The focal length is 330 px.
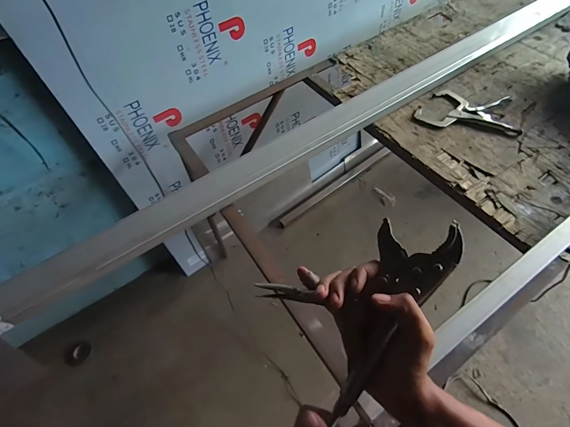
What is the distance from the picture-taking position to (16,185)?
3.276ft

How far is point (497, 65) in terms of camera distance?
1086mm

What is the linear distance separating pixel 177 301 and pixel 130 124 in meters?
0.908

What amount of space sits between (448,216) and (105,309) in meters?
1.662

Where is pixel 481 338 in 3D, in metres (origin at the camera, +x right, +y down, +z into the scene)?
(0.375, 0.239, 0.633)

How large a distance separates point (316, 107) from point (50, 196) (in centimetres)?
119.0

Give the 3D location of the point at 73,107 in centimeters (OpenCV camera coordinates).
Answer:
(-57.6, -28.9, 90.2)

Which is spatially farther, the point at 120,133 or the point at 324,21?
the point at 324,21

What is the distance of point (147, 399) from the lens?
1.479 m

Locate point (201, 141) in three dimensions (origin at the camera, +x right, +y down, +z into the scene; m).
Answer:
(-0.314, -0.273, 1.247)

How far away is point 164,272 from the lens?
1.611 m

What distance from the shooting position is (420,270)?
30.8 cm

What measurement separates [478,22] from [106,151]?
1.393 m

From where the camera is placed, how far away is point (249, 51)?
3.712ft

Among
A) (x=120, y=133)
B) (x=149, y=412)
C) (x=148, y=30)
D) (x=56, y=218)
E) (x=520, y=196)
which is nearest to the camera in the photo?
(x=520, y=196)

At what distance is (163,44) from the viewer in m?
0.943

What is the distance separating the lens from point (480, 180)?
33.23 inches

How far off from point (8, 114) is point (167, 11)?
493 mm

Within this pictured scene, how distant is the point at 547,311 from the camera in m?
1.415

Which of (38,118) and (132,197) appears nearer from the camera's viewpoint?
(38,118)

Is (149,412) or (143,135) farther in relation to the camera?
(149,412)

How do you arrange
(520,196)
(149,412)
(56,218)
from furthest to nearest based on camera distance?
(149,412) → (56,218) → (520,196)

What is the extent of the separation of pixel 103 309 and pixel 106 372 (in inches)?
10.82
